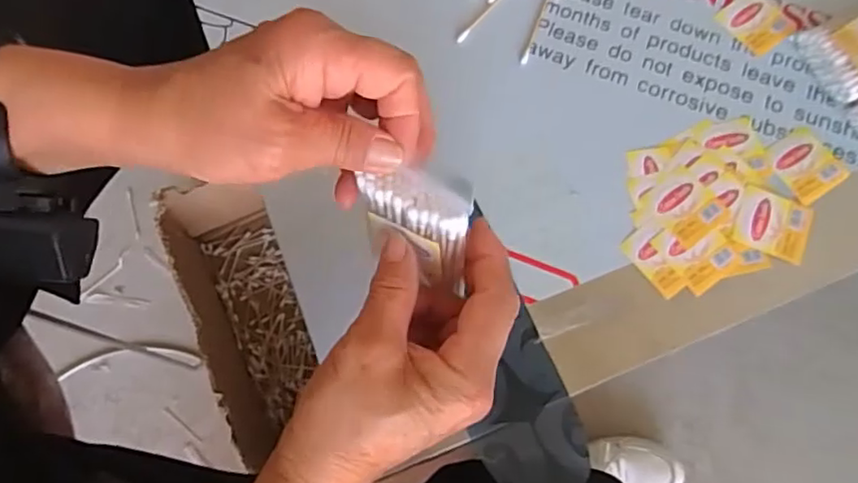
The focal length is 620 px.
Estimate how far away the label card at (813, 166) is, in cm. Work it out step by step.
Opposite edges: (783, 137), (830, 190)
True size ≈ 4.5 cm
Size in pixels = sqrt((830 - 783)^2 + (190 - 137)^2) = 71 px
Depth = focal length * true size / size in pixels = 620 * 4.5 / 71 = 39.3 cm
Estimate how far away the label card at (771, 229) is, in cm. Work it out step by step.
Opposite edges: (735, 210), (807, 238)
True size ≈ 4.8 cm
Size in pixels = sqrt((807 - 735)^2 + (238 - 210)^2) = 77 px
Depth = focal length * true size / size in pixels = 620 * 4.8 / 77 = 38.6 cm
